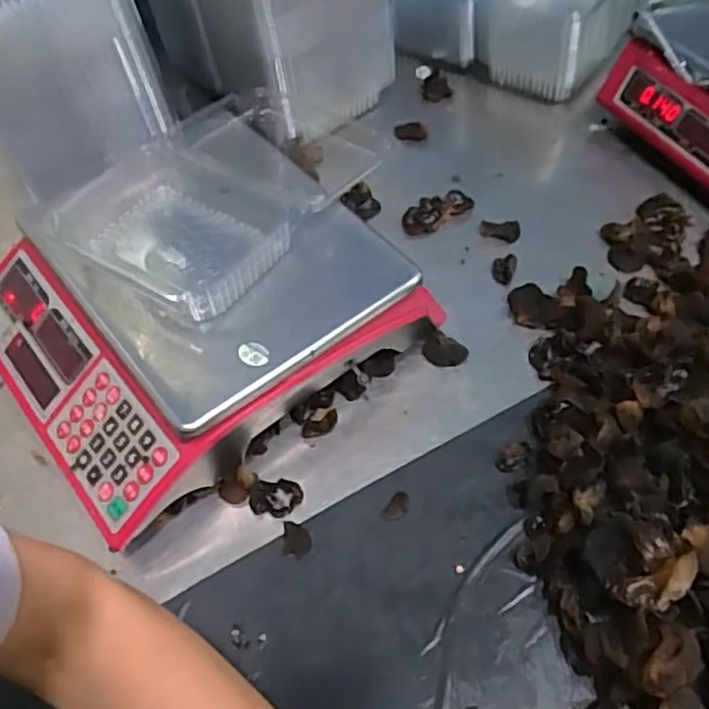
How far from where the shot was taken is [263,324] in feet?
1.663

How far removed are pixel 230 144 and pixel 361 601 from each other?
432 mm

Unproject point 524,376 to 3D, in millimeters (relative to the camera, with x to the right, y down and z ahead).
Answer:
(154, 21, 585)

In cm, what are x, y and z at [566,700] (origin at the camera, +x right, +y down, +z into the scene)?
(14.5, 23.6, 43.1)

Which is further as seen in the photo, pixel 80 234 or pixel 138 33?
pixel 138 33

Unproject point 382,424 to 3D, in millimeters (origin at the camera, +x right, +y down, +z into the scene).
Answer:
(26, 63, 574)

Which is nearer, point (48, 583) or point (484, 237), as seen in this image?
point (48, 583)

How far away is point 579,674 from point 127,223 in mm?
509

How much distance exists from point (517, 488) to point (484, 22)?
0.581m

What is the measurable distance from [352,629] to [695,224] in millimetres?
516

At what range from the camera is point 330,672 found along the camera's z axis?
1.486ft

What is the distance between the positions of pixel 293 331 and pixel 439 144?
39.9 centimetres

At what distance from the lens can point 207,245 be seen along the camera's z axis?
1.854 feet

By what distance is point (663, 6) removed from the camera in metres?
0.711

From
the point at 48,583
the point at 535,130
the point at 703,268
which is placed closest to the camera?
the point at 48,583

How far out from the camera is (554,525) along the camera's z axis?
478 mm

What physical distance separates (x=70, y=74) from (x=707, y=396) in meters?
0.624

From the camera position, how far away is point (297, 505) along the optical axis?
528 millimetres

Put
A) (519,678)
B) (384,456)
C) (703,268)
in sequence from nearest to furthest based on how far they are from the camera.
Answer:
(519,678) < (384,456) < (703,268)

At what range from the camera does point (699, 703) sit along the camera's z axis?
0.367 m

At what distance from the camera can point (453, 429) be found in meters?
0.562

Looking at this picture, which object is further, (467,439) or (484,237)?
(484,237)

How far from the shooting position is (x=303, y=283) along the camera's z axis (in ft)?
1.755
